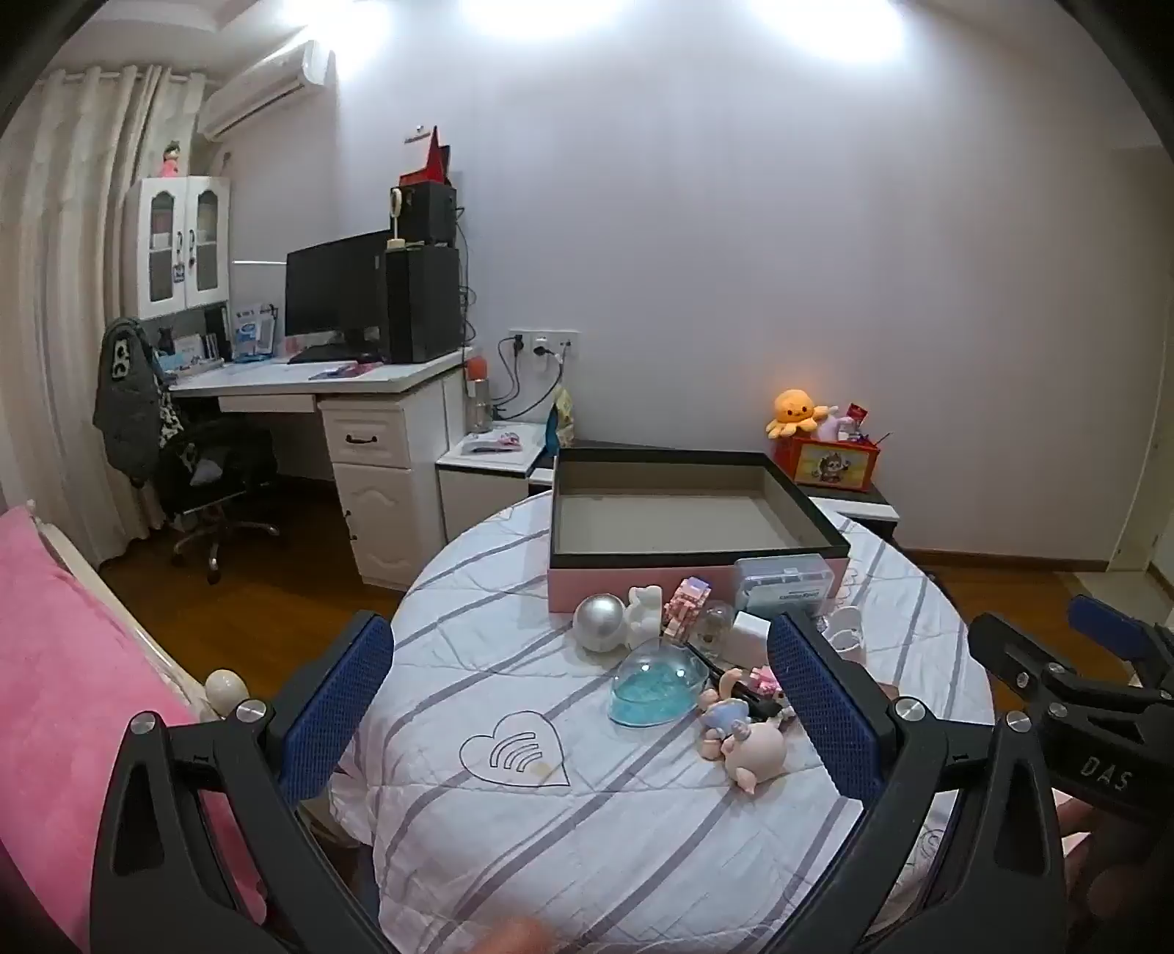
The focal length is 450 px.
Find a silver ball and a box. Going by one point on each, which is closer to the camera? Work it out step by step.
Silver ball: at (596, 630), depth ≈ 32.5 cm
Box: at (841, 465), depth ≈ 128.5 cm
Compare the depths: 32.5 < 128.5
Closer to the camera: silver ball
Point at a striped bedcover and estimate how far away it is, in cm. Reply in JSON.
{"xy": [633, 846], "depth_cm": 18.7}
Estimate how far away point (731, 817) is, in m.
0.200
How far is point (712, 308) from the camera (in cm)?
137.5
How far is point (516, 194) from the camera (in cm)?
132.2
